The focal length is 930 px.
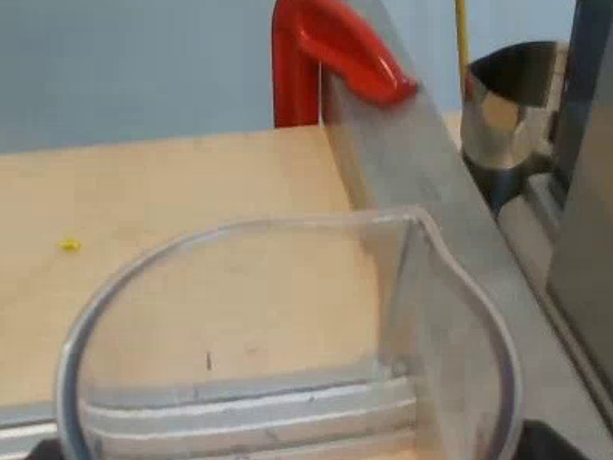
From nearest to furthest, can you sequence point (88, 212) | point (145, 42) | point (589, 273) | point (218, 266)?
1. point (218, 266)
2. point (589, 273)
3. point (88, 212)
4. point (145, 42)

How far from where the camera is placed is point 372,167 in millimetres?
477

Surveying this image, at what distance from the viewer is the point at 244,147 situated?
586 millimetres

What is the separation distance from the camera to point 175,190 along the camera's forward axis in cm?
54.8

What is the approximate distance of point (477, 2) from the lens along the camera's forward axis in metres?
1.06

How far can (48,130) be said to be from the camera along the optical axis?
42.67 inches

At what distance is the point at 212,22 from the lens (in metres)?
1.04

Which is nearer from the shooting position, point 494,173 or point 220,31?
point 494,173

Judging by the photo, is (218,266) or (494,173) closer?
(218,266)

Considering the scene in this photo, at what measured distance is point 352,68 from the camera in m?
0.54

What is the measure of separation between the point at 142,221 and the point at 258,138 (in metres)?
0.11

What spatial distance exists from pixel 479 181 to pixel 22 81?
0.71 meters

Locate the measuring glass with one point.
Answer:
[289,419]

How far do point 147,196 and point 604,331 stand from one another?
0.29 metres

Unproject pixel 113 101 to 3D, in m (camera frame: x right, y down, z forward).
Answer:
(-0.220, -0.147, 1.075)

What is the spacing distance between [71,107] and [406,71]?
0.63 metres

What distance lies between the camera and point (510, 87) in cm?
48.3

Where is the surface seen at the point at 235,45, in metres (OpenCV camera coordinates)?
(-0.079, -0.204, 1.058)
